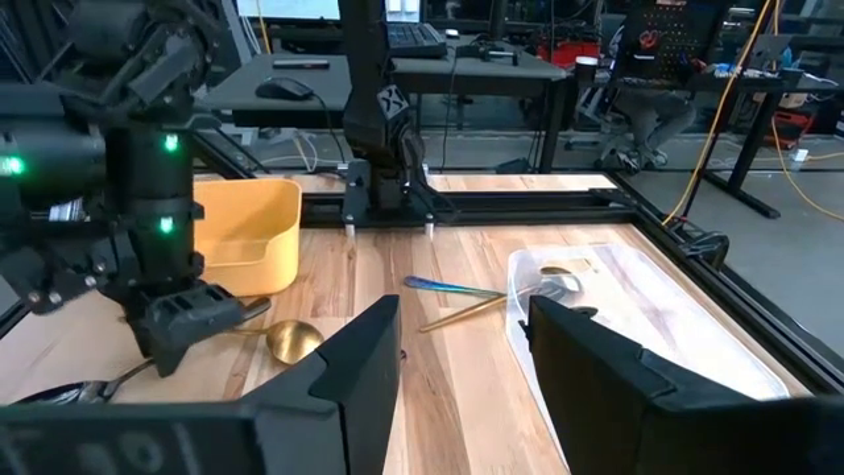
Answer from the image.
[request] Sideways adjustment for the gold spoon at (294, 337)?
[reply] Left: 13.5cm.
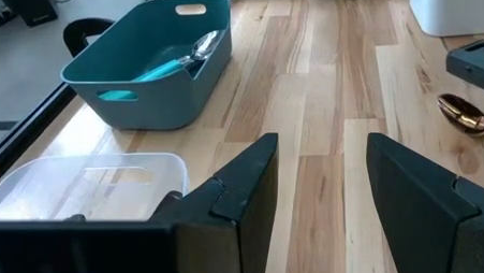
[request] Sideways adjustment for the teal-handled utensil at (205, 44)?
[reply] Left: 13.3cm.
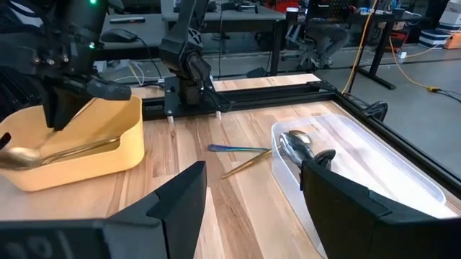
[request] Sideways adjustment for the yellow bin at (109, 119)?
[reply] Left: 23.8cm.
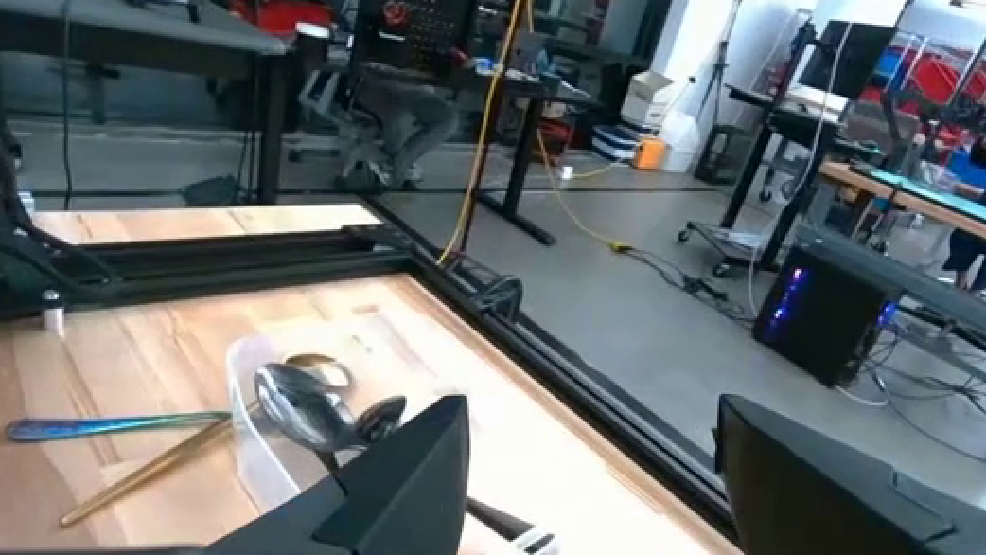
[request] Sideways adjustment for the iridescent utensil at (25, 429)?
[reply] Left: 31.2cm.
